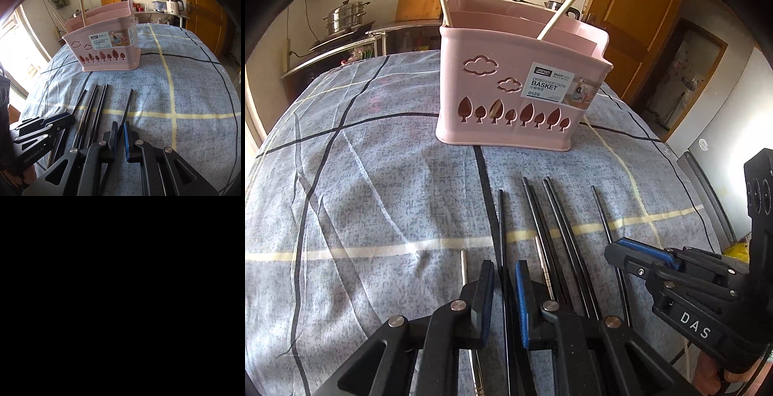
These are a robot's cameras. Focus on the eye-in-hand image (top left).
Given pixel <43, 98> and the single black chopstick near <128, 104>, return the one farther from the camera. Answer: It's pixel <43, 98>.
Which of these is closer to the viewer: pixel <172, 140> or pixel <87, 59>? Answer: Pixel <172, 140> sits closer.
Tell me whether pixel <132, 29> is closer to the camera than pixel <107, 167>. (yes/no) Answer: No
